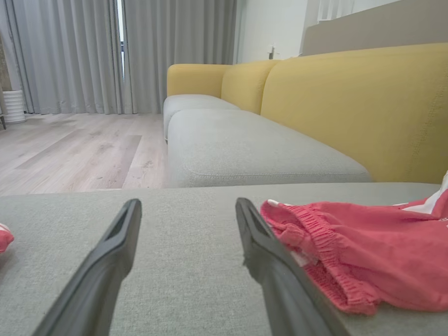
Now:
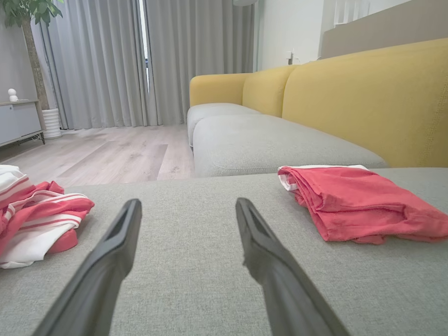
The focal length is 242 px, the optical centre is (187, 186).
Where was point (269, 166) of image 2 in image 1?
[247, 173]
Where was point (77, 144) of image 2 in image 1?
[42, 131]
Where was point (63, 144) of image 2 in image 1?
[26, 130]
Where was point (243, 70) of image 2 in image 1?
[223, 61]
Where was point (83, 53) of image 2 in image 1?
[52, 30]
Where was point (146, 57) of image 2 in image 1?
[122, 40]
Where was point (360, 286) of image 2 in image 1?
out of view
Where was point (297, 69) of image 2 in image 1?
[278, 65]
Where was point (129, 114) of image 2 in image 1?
[102, 100]
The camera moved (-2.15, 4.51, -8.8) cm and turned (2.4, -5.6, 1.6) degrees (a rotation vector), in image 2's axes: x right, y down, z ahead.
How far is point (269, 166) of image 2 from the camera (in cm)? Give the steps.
In image 1: (247, 173)
Lens distortion: small
Without the rotation = (247, 173) rotated by (-2.4, 5.6, -1.6) degrees = (272, 181)
Parallax in y = 181 - 166 = 15 px
Pixels from centre = 181 - 186 = -5 px
Depth = (focal length * move down - pixels from centre * move ahead) / parallax = (242 * 4.51 - (-5) * (-8.8)) / 15 = (1091.42 - 44) / 15 = 1047.42 / 15 = 69.8 cm
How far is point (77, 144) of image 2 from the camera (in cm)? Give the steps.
In image 1: (42, 131)
Lens distortion: small
Without the rotation = (42, 131) rotated by (-2.4, 5.6, -1.6) degrees = (72, 148)
Parallax in x = 72 - 77 = -5 px, too small to triangulate
Depth ≈ 267.3 cm
